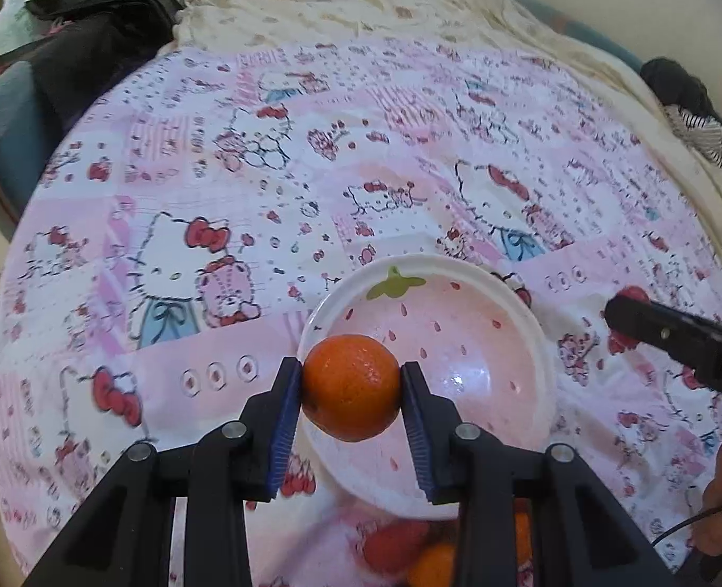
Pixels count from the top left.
Tell me how far into the scene the surface at 533,124 sits, measured from the camera.
A: 42.0 cm
B: 67.2 cm
A: 42.0 cm
What's the distance from my viewpoint to the surface at 242,479?
A: 1.9 cm
B: 6.3 cm
C: 3.5 cm
D: 11.4 cm
B: 6.3 cm
How far from the camera would you say the surface at 527,317 is?
A: 35.1 cm
B: 71.9 cm
C: 24.6 cm
D: 50.2 cm
C: 24.6 cm
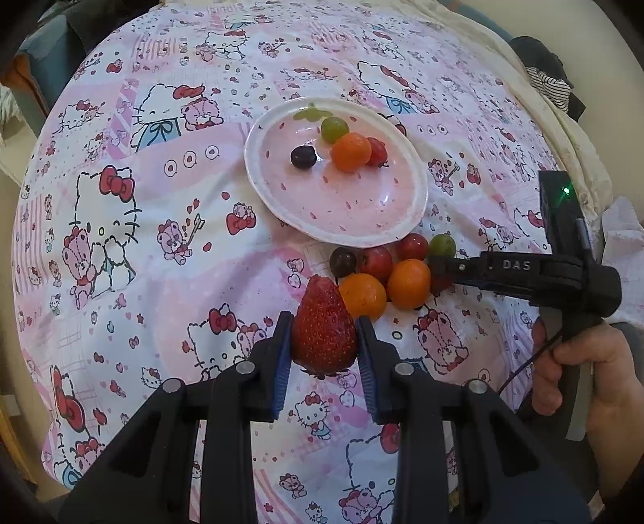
Tell me how far into the scene the surface at 186,83 sits, measured from the camera.
A: 11.0 cm
B: 5.3 cm
C: 22.8 cm
C: 22.8 cm
What's the distance from my viewpoint to the surface at 477,192?
A: 6.1 cm
B: 29.5 cm
C: 10.4 cm
D: 17.5 cm
B: 29.5 cm
How far from the camera would you say the surface at 294,179 is?
A: 72.6 cm
B: 126.3 cm
C: 41.7 cm
D: 24.0 cm
D: 24.0 cm
